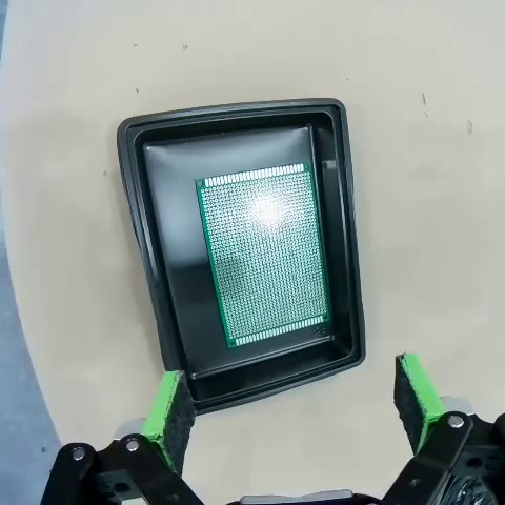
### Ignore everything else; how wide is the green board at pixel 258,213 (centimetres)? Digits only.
7.8

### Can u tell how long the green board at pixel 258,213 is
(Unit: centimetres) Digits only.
11.7

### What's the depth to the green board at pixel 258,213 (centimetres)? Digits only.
25.0

